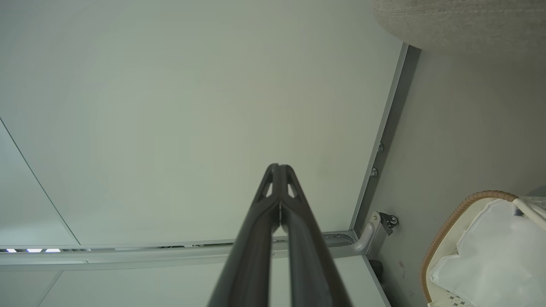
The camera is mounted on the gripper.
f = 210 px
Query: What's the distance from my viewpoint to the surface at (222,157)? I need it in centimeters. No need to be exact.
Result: 69 cm.
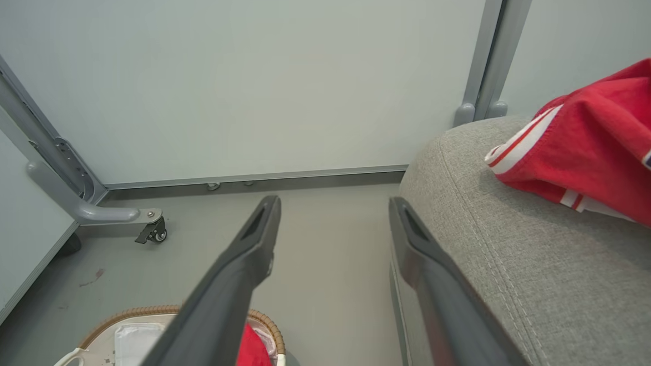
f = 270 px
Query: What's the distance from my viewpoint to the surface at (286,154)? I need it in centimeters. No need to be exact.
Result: 67 cm.
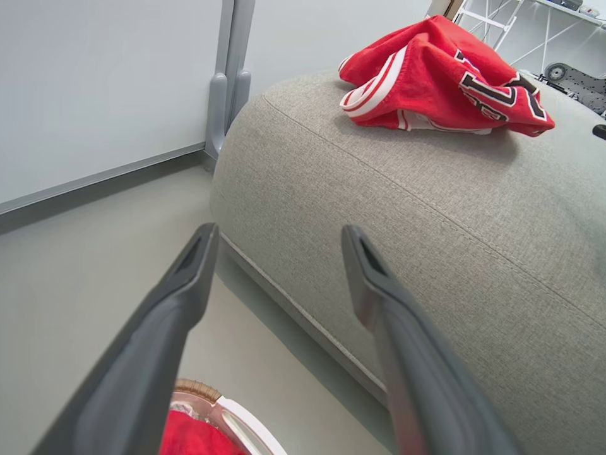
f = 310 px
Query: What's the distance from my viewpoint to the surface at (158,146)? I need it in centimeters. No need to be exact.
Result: 60 cm.
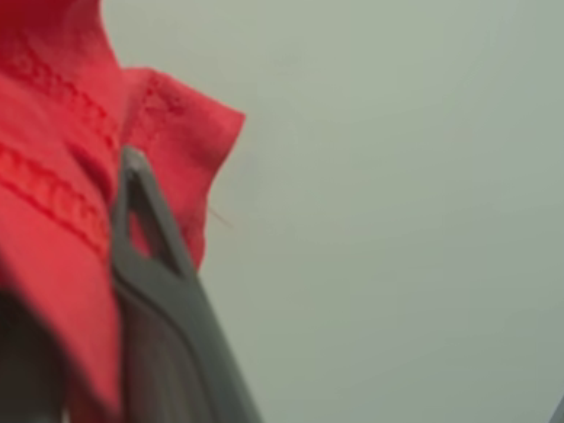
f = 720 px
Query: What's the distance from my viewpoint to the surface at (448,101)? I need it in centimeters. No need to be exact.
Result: 87 cm.
